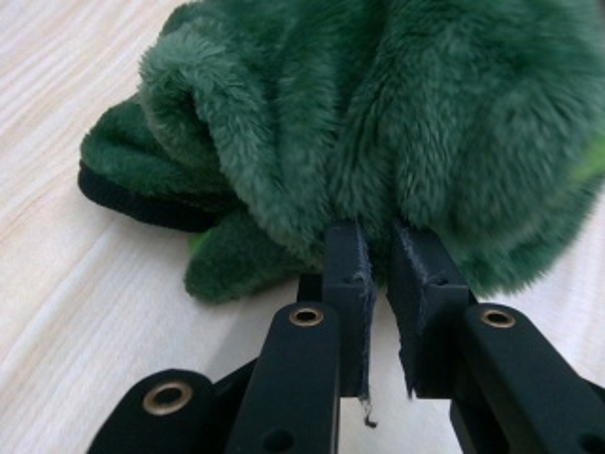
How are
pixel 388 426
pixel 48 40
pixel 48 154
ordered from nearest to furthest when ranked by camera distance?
pixel 388 426 < pixel 48 154 < pixel 48 40

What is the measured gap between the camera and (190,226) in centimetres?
14.8

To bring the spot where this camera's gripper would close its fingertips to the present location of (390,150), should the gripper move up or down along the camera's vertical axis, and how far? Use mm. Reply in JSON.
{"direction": "up", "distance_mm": 24}

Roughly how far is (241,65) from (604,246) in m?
0.15

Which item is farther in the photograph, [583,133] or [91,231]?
[91,231]

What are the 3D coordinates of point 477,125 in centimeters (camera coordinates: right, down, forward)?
(3.6, -2.1, 8.1)

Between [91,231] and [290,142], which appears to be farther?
[91,231]

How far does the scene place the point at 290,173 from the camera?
0.11m

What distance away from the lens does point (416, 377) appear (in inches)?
3.09

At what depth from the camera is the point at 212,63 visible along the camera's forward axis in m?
0.10

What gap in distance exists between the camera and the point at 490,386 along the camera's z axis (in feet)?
0.19

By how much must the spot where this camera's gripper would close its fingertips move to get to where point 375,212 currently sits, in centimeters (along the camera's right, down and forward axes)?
(-0.3, -1.1, -1.7)

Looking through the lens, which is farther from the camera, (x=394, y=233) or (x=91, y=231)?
(x=91, y=231)

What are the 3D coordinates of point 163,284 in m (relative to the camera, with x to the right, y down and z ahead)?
(-0.047, 0.020, 0.144)

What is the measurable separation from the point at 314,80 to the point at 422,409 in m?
0.10

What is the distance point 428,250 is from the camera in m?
0.08

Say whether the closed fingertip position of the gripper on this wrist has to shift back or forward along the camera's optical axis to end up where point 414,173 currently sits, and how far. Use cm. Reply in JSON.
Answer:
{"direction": "back", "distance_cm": 2.5}

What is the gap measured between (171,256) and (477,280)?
102 millimetres

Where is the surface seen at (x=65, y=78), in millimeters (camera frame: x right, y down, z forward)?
(-103, -65, 188)

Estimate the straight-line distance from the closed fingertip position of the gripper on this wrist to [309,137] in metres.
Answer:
0.04

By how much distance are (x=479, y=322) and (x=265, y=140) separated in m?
0.07

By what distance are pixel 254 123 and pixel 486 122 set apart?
0.06 metres

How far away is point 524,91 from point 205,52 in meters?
0.07

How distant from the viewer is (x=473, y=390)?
0.225 ft

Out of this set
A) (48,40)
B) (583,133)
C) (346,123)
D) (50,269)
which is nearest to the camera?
(583,133)

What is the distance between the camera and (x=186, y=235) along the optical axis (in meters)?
0.15

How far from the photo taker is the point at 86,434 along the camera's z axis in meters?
0.12
